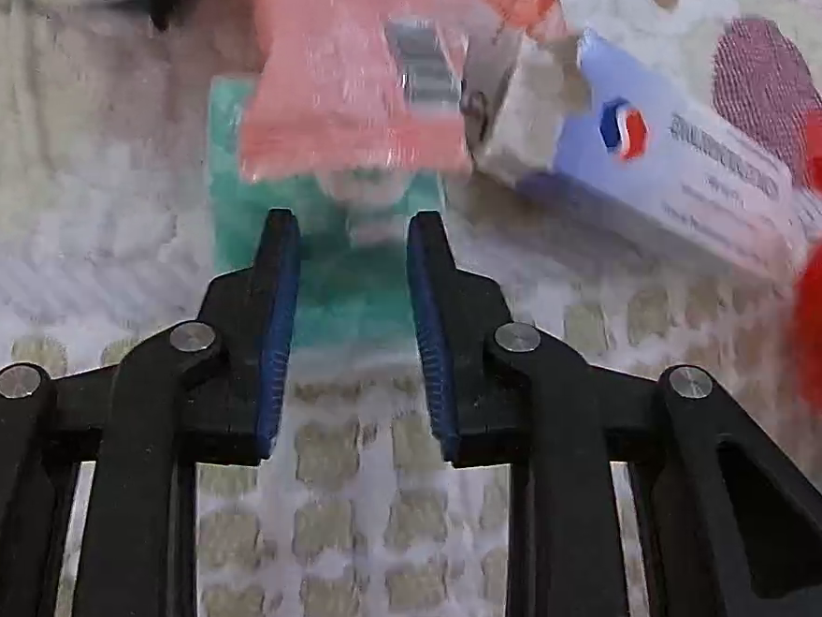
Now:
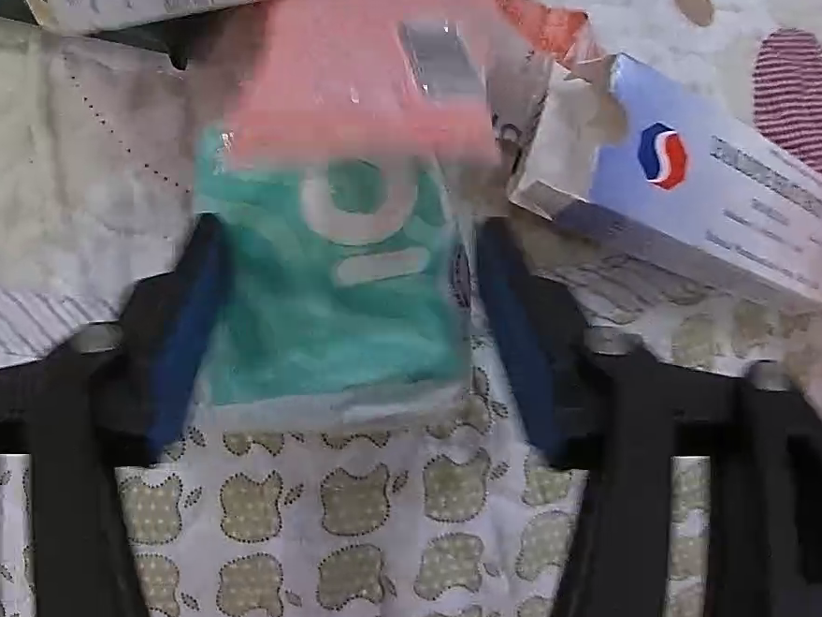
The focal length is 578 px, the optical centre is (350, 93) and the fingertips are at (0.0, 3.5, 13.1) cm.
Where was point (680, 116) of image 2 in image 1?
[642, 94]
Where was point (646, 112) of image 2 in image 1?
[609, 89]
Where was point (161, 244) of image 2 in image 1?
[143, 203]
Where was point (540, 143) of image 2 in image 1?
[507, 112]
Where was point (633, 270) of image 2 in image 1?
[591, 238]
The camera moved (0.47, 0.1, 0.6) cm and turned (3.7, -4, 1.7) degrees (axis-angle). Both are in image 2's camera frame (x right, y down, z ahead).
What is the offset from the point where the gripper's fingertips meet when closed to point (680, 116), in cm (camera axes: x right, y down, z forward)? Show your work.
Match in image 1: (642, 94)
Lens distortion: too large to triangulate
Depth: about 14.2 cm
Right of the camera: about 9.2 cm
Down from the camera: about 0.6 cm
From the fingertips = (right, down, depth) - fingertips = (9.2, 0.6, 14.2) - (0.0, 3.5, 13.1) = (9.2, -2.9, 1.1) cm
Between the fingers? no
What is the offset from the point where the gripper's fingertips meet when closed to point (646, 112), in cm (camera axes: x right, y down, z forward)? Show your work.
Match in image 1: (609, 89)
Lens distortion: too large to triangulate
Depth: about 14.0 cm
Right of the camera: about 7.9 cm
Down from the camera: about 0.5 cm
From the fingertips = (right, down, depth) - fingertips = (7.9, 0.5, 14.0) - (0.0, 3.5, 13.1) = (7.9, -3.0, 0.9) cm
Between the fingers? no
